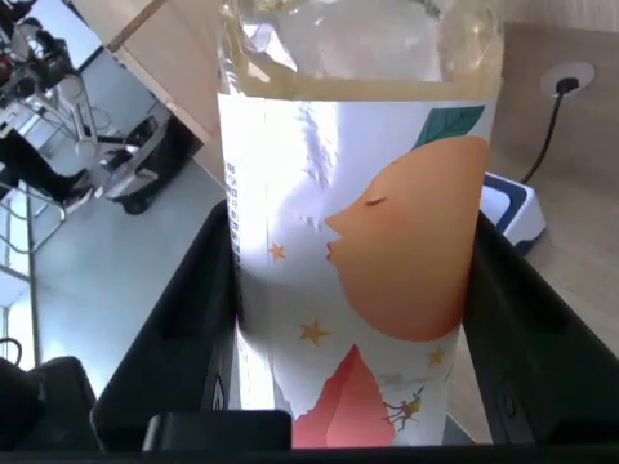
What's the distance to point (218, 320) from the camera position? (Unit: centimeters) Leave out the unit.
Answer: 8.9
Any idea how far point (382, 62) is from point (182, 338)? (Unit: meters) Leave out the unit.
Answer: 0.065
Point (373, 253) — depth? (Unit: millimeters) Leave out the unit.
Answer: 89
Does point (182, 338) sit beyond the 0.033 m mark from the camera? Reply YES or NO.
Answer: YES
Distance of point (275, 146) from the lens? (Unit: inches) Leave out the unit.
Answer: 3.3
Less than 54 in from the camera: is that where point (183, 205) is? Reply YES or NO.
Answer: NO
